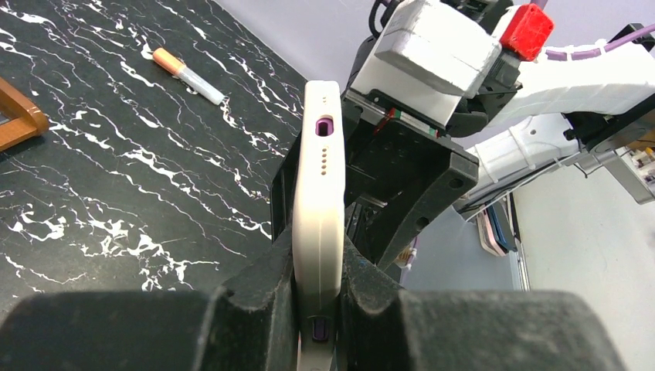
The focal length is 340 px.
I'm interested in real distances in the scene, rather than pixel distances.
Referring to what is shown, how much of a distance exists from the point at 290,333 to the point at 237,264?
1.201 feet

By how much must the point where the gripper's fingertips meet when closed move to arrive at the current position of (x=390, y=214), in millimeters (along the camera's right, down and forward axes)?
(47, -1, 66)

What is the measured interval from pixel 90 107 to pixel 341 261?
45.8cm

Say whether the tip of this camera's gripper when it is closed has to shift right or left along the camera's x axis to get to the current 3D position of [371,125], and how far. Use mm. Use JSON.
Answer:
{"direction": "right", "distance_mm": 31}

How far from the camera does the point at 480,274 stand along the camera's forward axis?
77.6 cm

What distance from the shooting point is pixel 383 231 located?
0.215m

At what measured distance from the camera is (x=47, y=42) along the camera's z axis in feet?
1.384

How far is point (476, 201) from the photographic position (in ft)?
2.744

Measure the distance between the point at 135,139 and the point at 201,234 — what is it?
0.151m

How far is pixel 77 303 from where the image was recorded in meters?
0.033

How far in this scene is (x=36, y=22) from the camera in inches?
16.75

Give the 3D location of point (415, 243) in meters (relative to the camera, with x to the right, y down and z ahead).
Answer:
(0.193, 0.112, 0.680)

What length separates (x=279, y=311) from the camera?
6.7 cm

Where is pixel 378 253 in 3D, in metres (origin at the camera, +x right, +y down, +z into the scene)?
(0.036, 0.041, 0.212)

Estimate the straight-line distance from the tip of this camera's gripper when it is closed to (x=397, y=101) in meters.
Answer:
0.086

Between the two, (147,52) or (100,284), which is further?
(147,52)

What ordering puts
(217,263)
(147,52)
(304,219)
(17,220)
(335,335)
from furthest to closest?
(147,52)
(217,263)
(17,220)
(335,335)
(304,219)

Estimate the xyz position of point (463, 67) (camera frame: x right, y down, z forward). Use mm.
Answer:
(59, -50, 138)

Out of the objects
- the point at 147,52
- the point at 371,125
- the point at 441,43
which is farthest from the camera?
the point at 147,52

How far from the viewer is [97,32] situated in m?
0.471

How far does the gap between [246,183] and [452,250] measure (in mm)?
498

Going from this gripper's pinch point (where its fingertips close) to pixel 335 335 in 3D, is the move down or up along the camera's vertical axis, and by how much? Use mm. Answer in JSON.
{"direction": "down", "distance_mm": 27}

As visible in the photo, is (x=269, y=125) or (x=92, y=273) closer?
(x=92, y=273)

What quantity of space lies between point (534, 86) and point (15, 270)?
494mm

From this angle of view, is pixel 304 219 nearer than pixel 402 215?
Yes

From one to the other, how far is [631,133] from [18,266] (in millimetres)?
657

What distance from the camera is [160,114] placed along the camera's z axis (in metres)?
0.469
